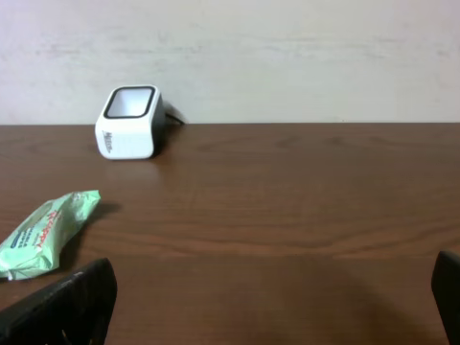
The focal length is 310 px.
Operator: For the teal packet, what's the left/right correction for the gripper (inches)? Reply in plain English.
Robot: In the left-right direction, the teal packet is displaced from the claw by 8.9 inches left.
Operator: What is the remaining forward travel for the fingers to reach the teal packet (inches)? Reply in plain English.
Robot: Measured along the approach axis, the fingertips are short of the teal packet by 6.0 inches.
